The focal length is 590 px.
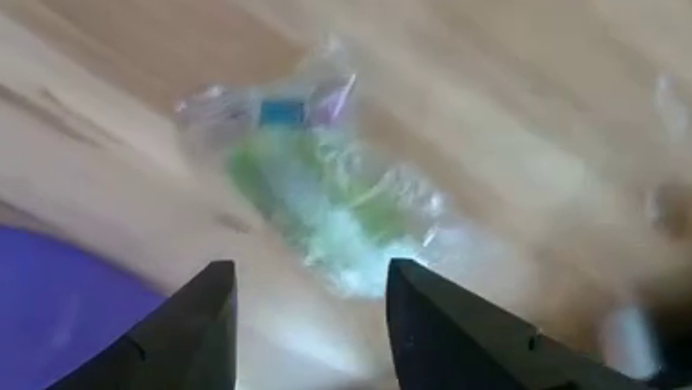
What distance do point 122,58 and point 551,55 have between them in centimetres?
7.4

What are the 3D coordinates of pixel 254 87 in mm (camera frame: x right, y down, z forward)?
(-17, -20, 108)

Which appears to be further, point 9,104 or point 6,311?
point 6,311

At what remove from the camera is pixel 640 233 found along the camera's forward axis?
0.134m

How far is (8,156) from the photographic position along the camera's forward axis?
4.94 inches

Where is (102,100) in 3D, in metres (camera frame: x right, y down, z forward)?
(-0.049, -0.019, 0.111)

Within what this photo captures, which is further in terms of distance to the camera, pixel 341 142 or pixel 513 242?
pixel 513 242

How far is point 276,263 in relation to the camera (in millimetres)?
151

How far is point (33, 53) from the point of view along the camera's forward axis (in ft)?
0.338

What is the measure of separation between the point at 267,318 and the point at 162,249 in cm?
4.1

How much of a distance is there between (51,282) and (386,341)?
0.096 m

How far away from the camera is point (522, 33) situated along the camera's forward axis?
9.8 centimetres

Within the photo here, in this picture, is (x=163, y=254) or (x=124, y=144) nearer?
(x=124, y=144)

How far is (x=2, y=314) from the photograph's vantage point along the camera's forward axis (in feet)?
0.435

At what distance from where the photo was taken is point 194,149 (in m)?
0.121

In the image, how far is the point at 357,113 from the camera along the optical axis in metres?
0.111

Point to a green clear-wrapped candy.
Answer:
(312, 198)
